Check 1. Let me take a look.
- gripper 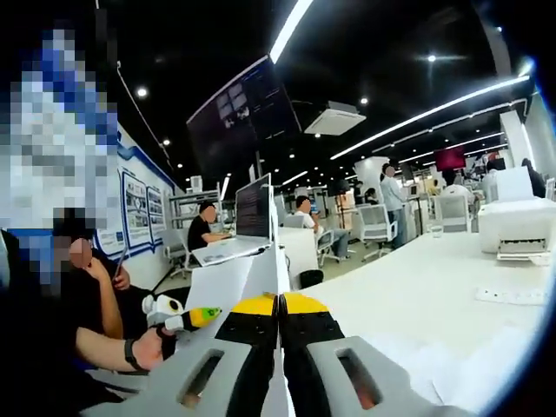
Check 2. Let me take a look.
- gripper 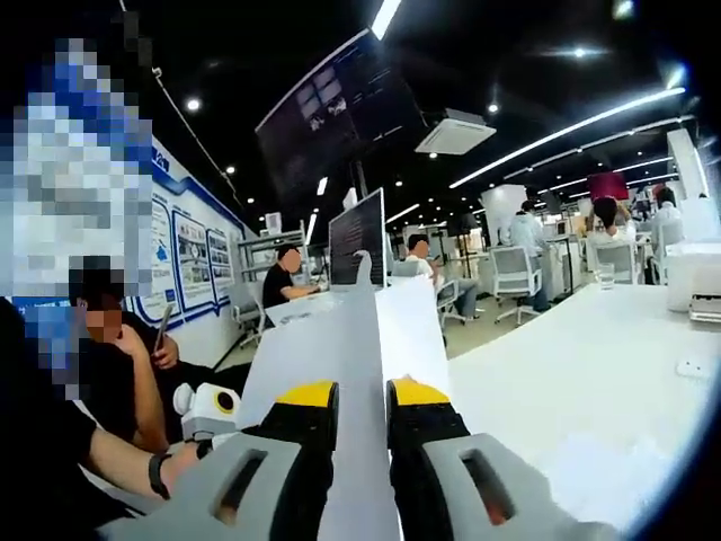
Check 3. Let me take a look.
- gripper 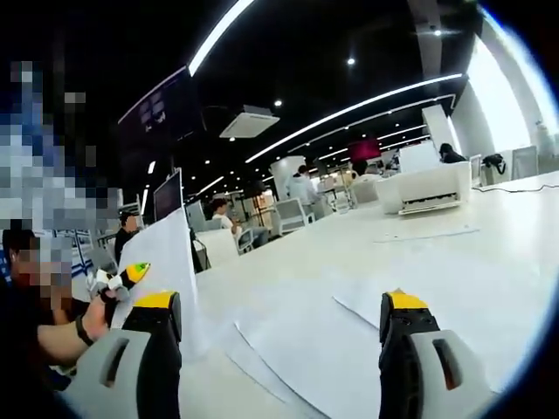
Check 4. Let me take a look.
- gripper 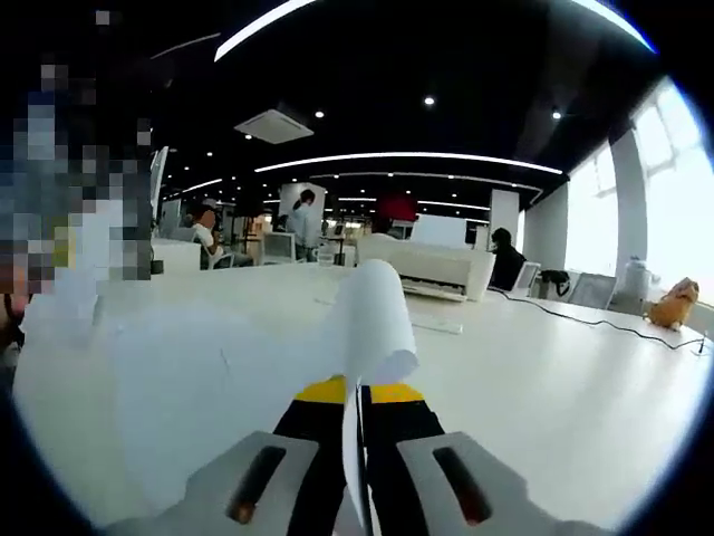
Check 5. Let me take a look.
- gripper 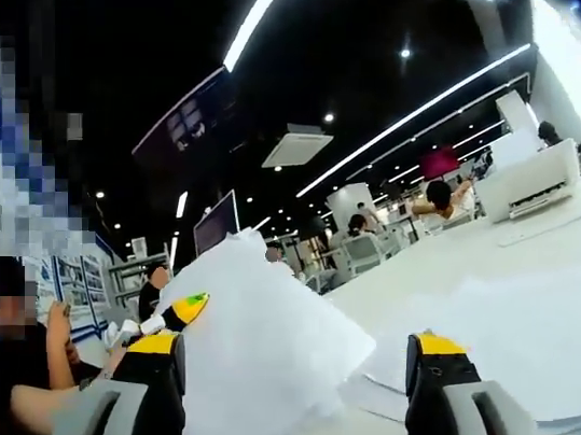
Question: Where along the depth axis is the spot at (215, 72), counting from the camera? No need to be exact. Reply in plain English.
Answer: 0.7 metres or so.

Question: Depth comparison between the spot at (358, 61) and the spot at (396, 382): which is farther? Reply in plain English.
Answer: That's the spot at (358, 61).

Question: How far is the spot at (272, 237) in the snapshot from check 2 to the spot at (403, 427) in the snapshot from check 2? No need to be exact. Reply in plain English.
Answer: Somewhere around 4.4 metres.

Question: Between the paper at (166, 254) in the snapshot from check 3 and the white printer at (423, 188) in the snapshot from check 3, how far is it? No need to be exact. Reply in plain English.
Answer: Around 0.8 metres, point to point.

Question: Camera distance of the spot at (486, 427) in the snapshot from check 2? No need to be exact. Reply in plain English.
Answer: Maybe 0.2 metres.

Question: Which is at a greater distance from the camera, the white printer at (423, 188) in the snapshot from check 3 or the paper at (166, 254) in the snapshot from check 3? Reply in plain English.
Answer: the white printer

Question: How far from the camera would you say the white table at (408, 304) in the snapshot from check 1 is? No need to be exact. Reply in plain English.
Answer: About 0.3 metres from the camera.

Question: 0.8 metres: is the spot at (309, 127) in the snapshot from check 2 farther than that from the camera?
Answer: No

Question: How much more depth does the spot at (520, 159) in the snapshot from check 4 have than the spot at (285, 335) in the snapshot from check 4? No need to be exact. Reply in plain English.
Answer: The spot at (520, 159) in the snapshot from check 4 is 2.7 metres farther back.

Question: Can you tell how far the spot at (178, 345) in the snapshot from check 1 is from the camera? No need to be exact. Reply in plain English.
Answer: The depth is 0.2 metres.

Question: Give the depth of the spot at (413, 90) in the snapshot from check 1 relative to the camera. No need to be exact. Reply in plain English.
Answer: About 2.0 metres.

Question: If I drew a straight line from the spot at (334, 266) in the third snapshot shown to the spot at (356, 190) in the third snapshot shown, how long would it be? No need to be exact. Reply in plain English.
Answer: I get 2.2 metres.

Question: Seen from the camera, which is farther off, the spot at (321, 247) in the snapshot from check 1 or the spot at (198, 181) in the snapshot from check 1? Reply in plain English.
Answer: The spot at (198, 181) in the snapshot from check 1 is farther.

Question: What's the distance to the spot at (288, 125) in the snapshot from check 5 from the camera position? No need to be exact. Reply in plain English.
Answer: Maybe 3.1 metres.

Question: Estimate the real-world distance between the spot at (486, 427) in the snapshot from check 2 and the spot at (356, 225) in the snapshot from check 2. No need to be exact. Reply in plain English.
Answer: About 0.5 metres apart.

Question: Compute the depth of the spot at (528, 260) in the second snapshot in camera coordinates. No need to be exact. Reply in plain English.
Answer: Somewhere near 2.0 metres.

